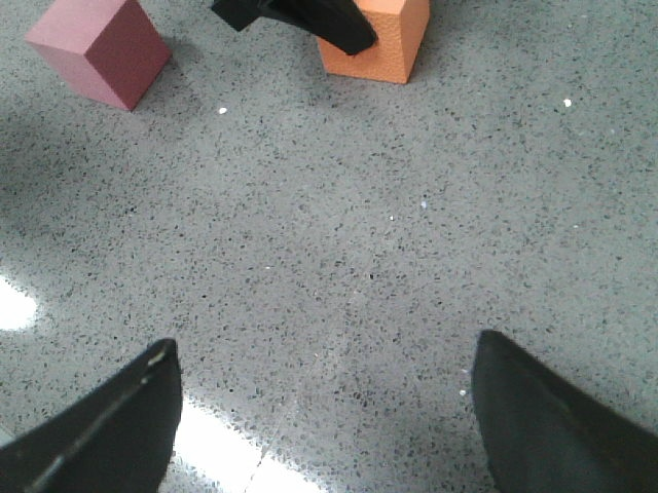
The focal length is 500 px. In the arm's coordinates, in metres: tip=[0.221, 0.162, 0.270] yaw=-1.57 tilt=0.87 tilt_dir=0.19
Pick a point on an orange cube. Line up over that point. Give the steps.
Orange cube: at (398, 21)
Going straight down, the gripper lands at: (408, 445)
Gap right in the image ≈ 0.020 m
Gap up in the image ≈ 0.229 m
Image right, in the arm's axes = (cos(yaw), sin(yaw)) = (cos(-1.57), sin(-1.57)) = (0.001, -1.000)
Image up, in the arm's axes = (-sin(yaw), cos(yaw)) = (1.000, 0.001)
Move = gap right * image right + gap up * image up = 0.020 * (0.001, -1.000) + 0.229 * (1.000, 0.001) = (0.229, -0.020) m
Goal = tip + move = (0.221, 0.162) + (0.229, -0.020) = (0.450, 0.142) m
Distance to move = sqrt(0.229^2 + (-0.020)^2) = 0.230 m
Lined up before the move (within 0.02 m)? 0.230 >= 0.02, so no
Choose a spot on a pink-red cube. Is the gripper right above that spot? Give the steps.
Pink-red cube: at (104, 45)
Going straight down, the gripper lands at: (408, 445)
Gap right in the image ≈ -0.177 m
Gap up in the image ≈ 0.252 m
Image right, in the arm's axes = (cos(yaw), sin(yaw)) = (cos(-1.57), sin(-1.57)) = (0.001, -1.000)
Image up, in the arm's axes = (-sin(yaw), cos(yaw)) = (1.000, 0.001)
Move = gap right * image right + gap up * image up = -0.177 * (0.001, -1.000) + 0.252 * (1.000, 0.001) = (0.252, 0.177) m
Goal = tip + move = (0.221, 0.162) + (0.252, 0.177) = (0.473, 0.339) m
Distance to move = sqrt(0.252^2 + 0.177^2) = 0.308 m
Lined up (within 0.02 m)? 0.308 >= 0.02, so no
